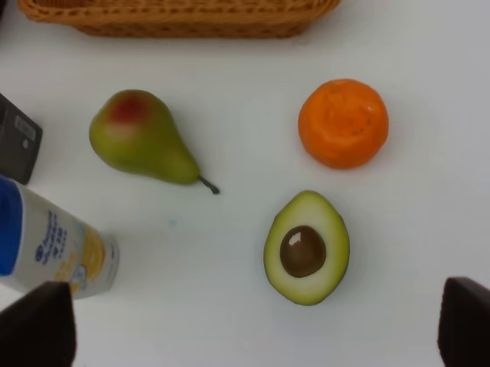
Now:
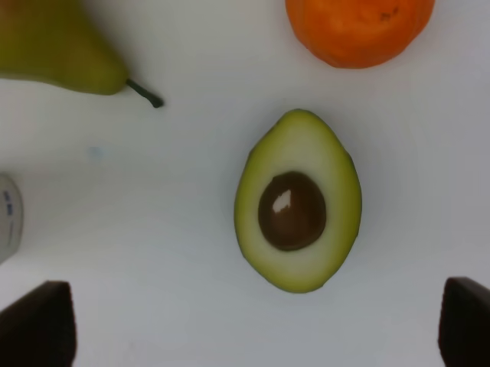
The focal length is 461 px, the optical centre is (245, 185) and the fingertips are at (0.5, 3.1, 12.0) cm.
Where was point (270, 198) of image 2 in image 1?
[287, 239]
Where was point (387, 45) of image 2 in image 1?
[359, 150]
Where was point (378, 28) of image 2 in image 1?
[352, 140]
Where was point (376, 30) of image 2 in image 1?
[351, 141]
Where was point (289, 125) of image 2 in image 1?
[301, 198]
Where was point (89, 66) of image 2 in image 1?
[176, 163]
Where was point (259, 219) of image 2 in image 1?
[280, 256]
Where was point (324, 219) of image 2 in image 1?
[324, 255]
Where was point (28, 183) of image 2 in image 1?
[125, 242]
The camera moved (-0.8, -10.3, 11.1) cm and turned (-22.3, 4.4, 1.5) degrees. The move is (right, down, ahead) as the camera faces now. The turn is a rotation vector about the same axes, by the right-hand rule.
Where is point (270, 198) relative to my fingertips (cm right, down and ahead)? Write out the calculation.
Same point in image 1: (287, 239)
Lens distortion: small
Corrected for the turn = (287, 239) rotated by (22.3, -4.4, -1.5) degrees = (251, 56)
Disparity in y = 56 - 198 = -142 px
Pixels from centre = 56 - 185 = -129 px
Depth = (focal length * move down - pixels from centre * move ahead) / disparity = (461 * (-10.3) - (-129) * 11.1) / (-142) = (-4748.3 - (-1431.9)) / (-142) = -3316.4 / (-142) = 23.4 cm
Right of the camera = (x - centre x) * depth / focal length = (270 - 245) * 23.4 / 461 = 1.3 cm
Down from the camera = (y - centre y) * depth / focal length = (198 - 185) * 23.4 / 461 = 0.7 cm
Offset = (right, down, depth) - fingertips = (1.3, 0.7, 23.4) - (0.5, 3.1, 12.0) = (0.8, -2.4, 11.4) cm
If I closed now, would that point be between the fingertips? no
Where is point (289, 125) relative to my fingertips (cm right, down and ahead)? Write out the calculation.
Same point in image 1: (301, 198)
Lens distortion: small
Corrected for the turn = (301, 198) rotated by (22.3, -4.4, -1.5) degrees = (265, 10)
Disparity in y = 10 - 125 = -115 px
Pixels from centre = 10 - 185 = -175 px
Depth = (focal length * move down - pixels from centre * move ahead) / disparity = (461 * (-10.3) - (-175) * 11.1) / (-115) = (-4748.3 - (-1942.5)) / (-115) = -2805.8 / (-115) = 24.4 cm
Right of the camera = (x - centre x) * depth / focal length = (289 - 245) * 24.4 / 461 = 2.3 cm
Down from the camera = (y - centre y) * depth / focal length = (125 - 185) * 24.4 / 461 = -3.2 cm
Offset = (right, down, depth) - fingertips = (2.3, -3.2, 24.4) - (0.5, 3.1, 12.0) = (1.8, -6.3, 12.4) cm
If I closed now, would that point be between the fingertips? no
